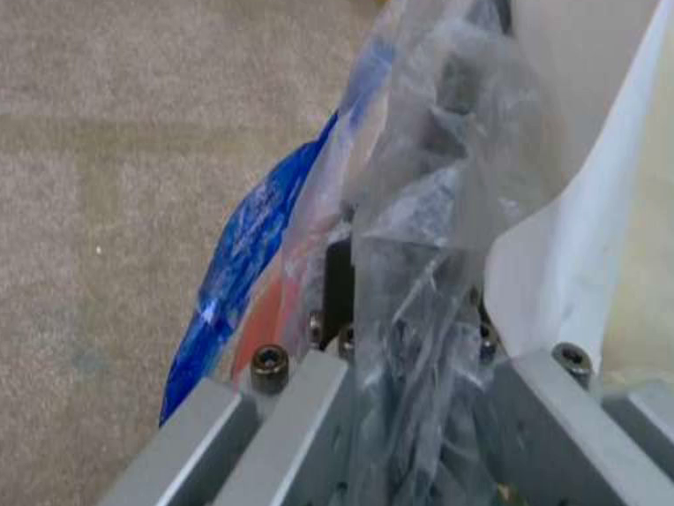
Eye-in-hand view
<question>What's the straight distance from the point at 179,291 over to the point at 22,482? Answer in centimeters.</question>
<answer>16.4</answer>
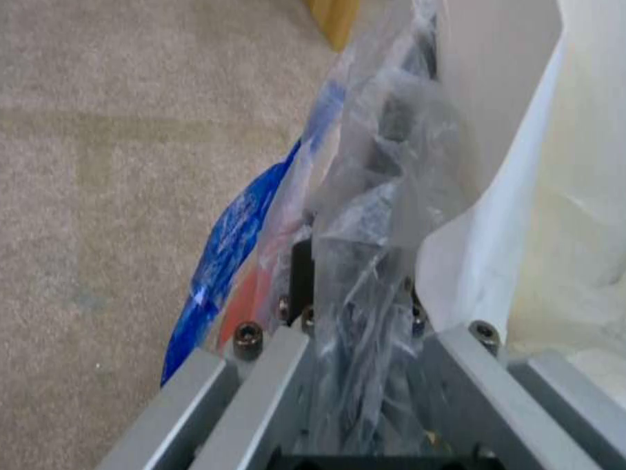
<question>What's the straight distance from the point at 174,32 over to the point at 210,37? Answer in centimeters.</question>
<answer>7.2</answer>
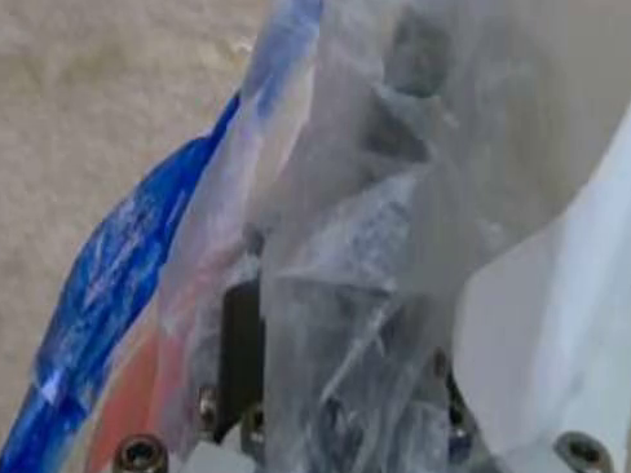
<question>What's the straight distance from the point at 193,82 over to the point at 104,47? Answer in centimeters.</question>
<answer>9.4</answer>
